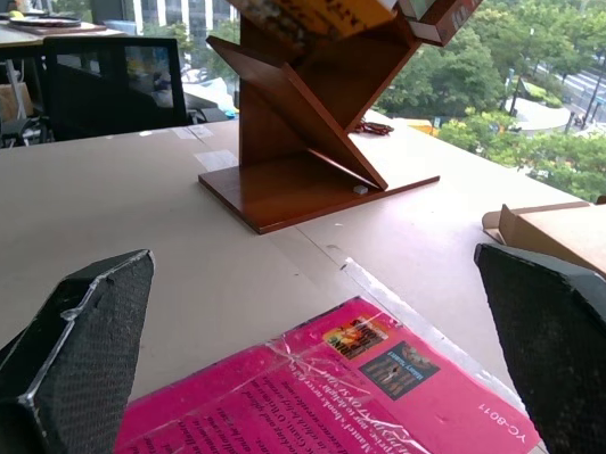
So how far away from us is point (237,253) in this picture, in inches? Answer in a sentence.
Point (237,253) lies at roughly 17.5 inches from the camera.
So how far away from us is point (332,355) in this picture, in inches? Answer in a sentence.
Point (332,355) lies at roughly 11.8 inches from the camera.
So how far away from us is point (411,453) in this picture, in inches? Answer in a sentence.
Point (411,453) lies at roughly 9.6 inches from the camera.
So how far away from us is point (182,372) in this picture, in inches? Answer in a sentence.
Point (182,372) lies at roughly 12.4 inches from the camera.
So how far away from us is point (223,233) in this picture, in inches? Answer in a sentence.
Point (223,233) lies at roughly 18.6 inches from the camera.
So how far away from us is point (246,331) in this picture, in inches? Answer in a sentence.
Point (246,331) lies at roughly 13.9 inches from the camera.
